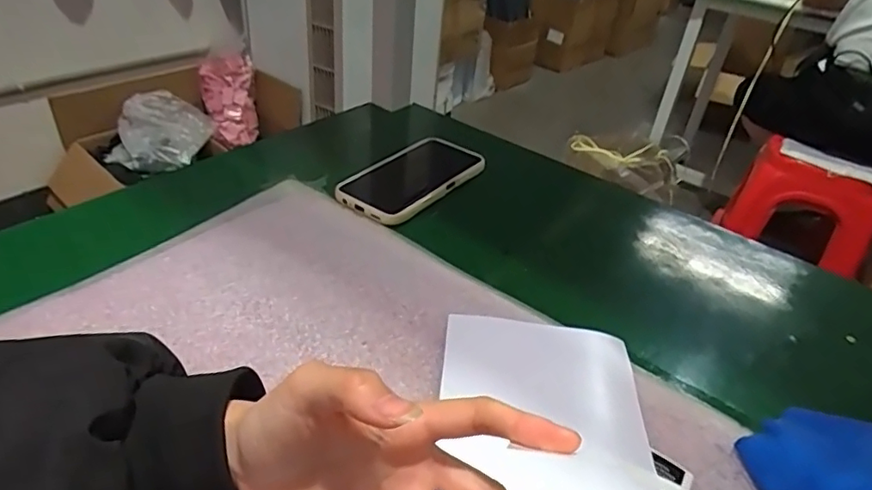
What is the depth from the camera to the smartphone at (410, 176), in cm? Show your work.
Edges: (355, 211), (471, 150)
True size parallel to the image plane ≈ 14.1 cm
Size in pixels = √((471 − 355)² + (211 − 150)²) = 131 px
Focal length ≈ 560 px
Depth = focal length × true size ÷ size in pixels = 560 × 14.1 ÷ 131 = 60.3 cm
